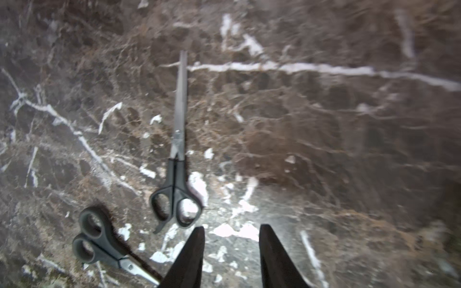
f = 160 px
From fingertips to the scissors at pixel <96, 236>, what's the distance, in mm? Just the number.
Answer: 166
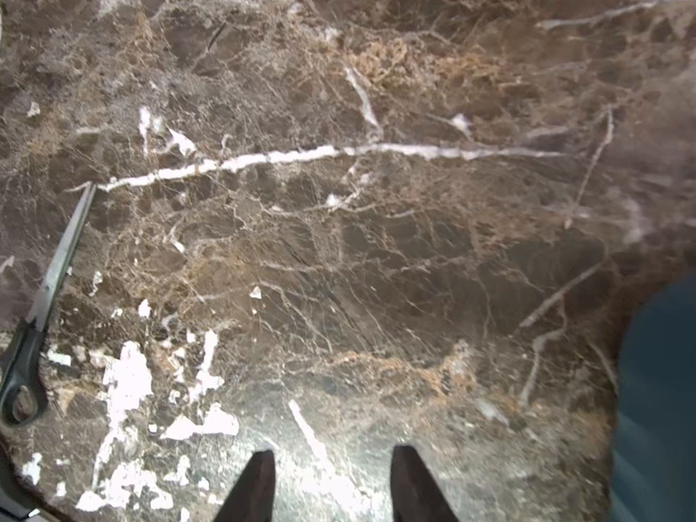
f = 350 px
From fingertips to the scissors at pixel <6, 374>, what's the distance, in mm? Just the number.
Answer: 235
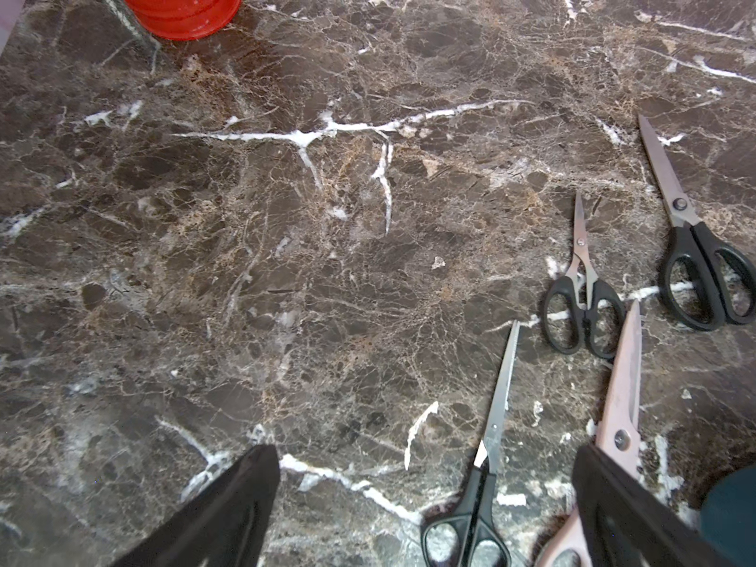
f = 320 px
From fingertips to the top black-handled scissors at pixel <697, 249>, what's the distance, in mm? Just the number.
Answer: 252
